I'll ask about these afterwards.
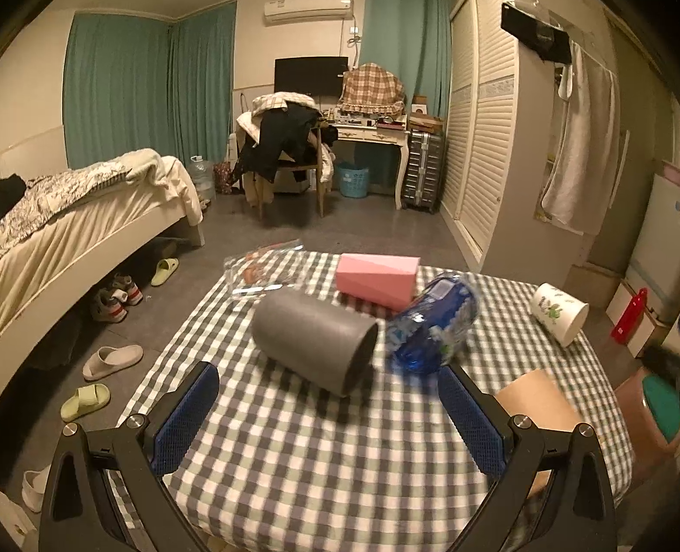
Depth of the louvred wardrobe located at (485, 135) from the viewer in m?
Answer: 1.4 meters
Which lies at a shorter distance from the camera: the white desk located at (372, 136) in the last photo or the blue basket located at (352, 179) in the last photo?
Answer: The white desk
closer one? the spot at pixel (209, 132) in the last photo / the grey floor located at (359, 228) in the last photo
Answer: The grey floor located at (359, 228) in the last photo
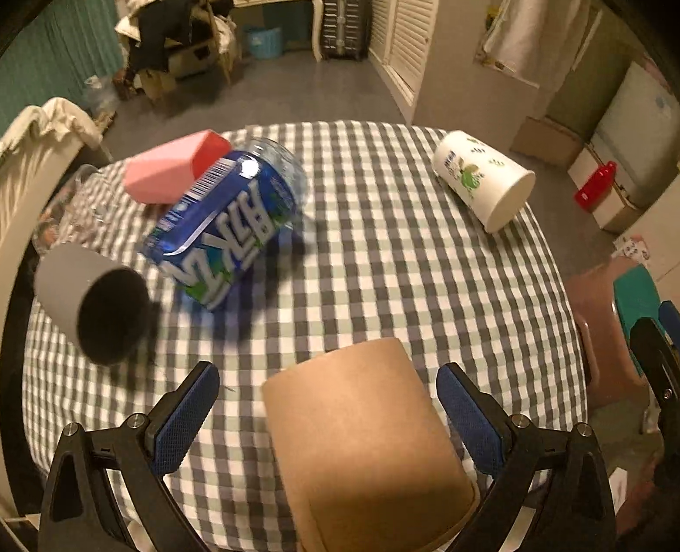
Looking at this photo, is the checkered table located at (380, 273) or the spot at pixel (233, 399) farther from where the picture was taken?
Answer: The checkered table located at (380, 273)
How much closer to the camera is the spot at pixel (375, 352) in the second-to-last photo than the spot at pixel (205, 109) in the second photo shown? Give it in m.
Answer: 1.0 meters
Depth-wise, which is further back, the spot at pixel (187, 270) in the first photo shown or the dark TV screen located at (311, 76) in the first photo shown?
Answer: The dark TV screen located at (311, 76) in the first photo shown
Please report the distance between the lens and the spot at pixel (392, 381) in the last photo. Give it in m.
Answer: 0.1 meters
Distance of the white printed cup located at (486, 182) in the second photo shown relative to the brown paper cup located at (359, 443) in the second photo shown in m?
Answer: 0.2 meters
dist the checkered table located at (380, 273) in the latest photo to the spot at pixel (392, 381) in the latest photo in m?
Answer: 0.1 meters
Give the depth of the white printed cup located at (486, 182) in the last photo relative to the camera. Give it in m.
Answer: 0.2 meters
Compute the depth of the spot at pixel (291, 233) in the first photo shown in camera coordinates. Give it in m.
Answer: 1.8 meters
